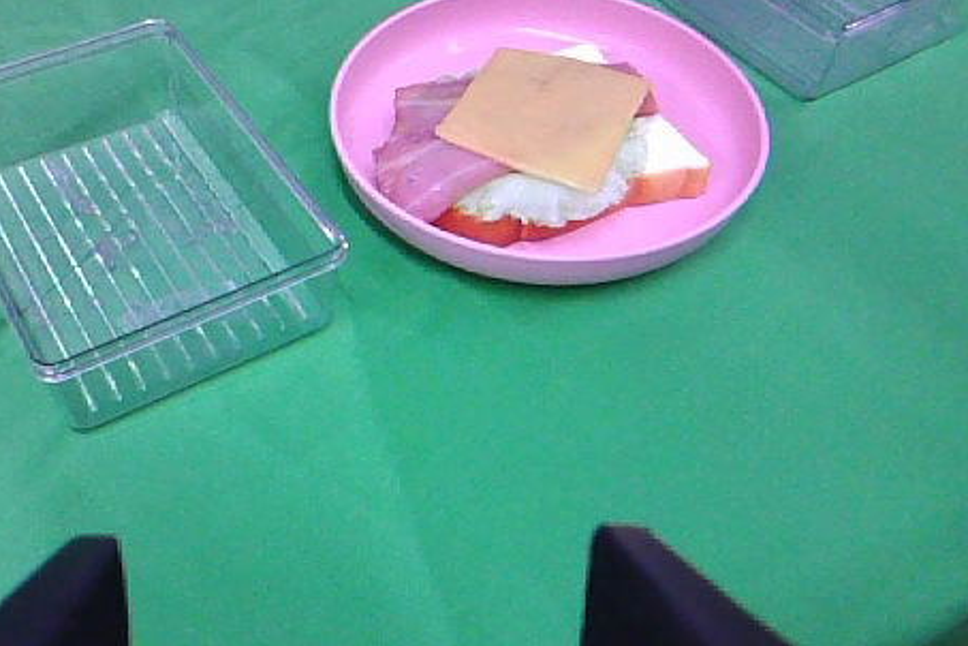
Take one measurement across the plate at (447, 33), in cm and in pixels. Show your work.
Real size ≈ 20.7 cm
Edge pixels: (332, 133), (768, 133)
Size in the image = 768 − 332 = 436 px
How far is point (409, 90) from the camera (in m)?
0.527
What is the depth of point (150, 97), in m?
0.551
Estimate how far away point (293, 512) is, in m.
0.405
